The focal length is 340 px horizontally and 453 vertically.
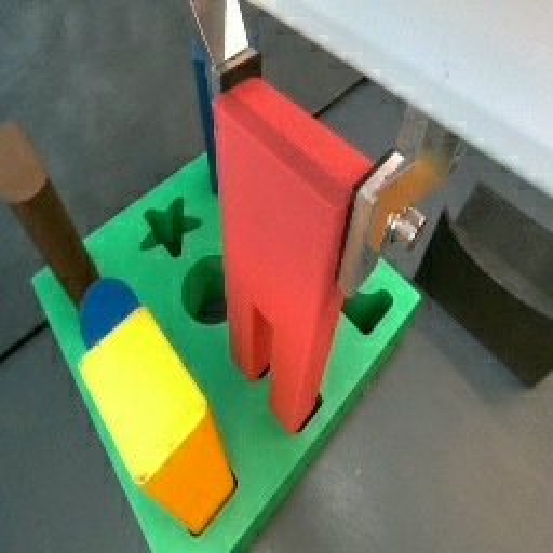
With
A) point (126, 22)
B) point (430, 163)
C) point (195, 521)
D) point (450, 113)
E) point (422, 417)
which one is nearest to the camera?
point (450, 113)

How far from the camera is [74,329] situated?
259mm

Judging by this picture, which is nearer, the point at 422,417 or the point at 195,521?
the point at 195,521

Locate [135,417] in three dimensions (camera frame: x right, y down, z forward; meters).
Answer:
(-0.051, 0.039, 0.127)

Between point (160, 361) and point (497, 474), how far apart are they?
0.870 ft

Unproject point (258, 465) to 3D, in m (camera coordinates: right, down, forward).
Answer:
(-0.008, 0.089, 0.214)

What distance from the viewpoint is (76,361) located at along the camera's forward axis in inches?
9.69

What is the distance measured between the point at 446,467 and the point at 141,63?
0.39 metres

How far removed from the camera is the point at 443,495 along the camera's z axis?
0.25 meters

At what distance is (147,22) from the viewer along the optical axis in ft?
1.13

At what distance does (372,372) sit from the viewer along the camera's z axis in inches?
10.79

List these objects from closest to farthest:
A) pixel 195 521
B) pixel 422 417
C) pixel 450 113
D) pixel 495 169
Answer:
pixel 450 113 → pixel 195 521 → pixel 422 417 → pixel 495 169

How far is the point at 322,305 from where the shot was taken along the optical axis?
0.453ft

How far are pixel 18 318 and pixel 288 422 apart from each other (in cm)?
26.0

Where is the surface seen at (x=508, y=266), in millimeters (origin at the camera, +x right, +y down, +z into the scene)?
(240, -9, 337)

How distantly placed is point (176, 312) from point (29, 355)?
6.08 inches

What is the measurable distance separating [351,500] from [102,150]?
12.74 inches

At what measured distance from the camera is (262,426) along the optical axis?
0.739ft

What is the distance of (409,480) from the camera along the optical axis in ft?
0.84

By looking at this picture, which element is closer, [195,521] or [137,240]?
[195,521]

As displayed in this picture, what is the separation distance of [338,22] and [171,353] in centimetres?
10.7

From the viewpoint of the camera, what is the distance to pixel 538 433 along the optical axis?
0.27 m

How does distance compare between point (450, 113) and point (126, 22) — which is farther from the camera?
point (126, 22)
